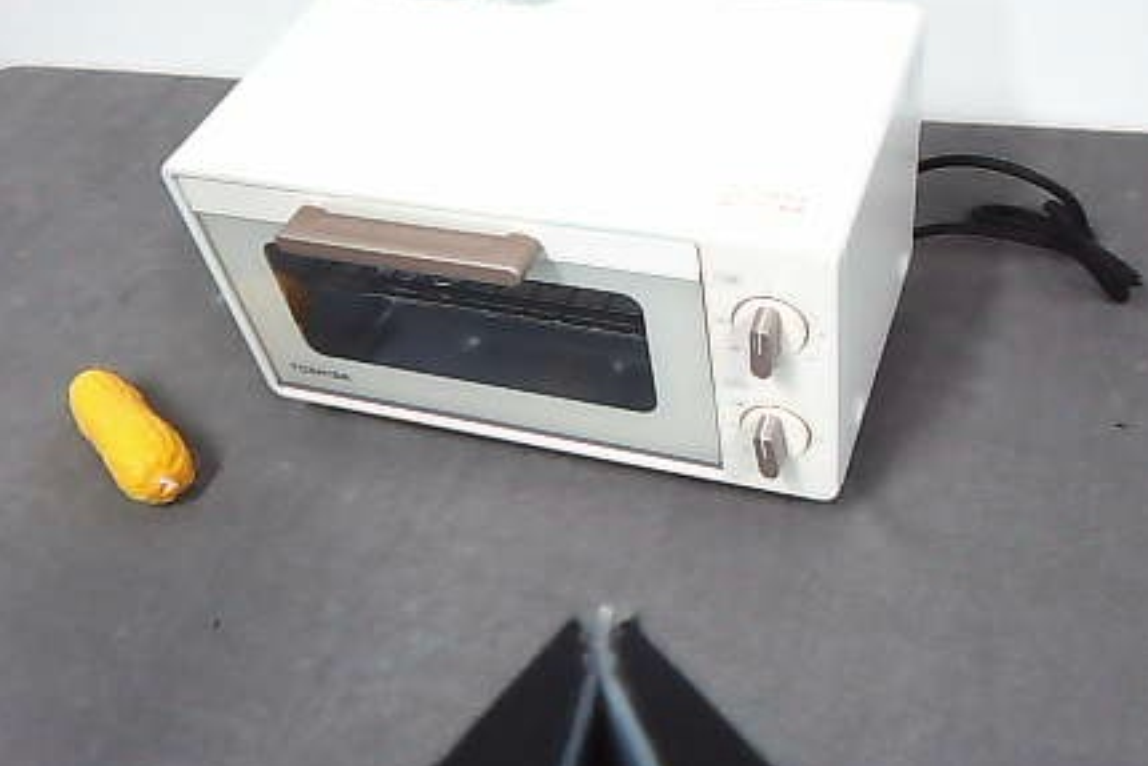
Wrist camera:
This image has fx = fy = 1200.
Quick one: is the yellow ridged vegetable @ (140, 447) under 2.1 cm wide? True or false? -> false
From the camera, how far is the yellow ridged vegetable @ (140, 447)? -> roughly 71.8 cm
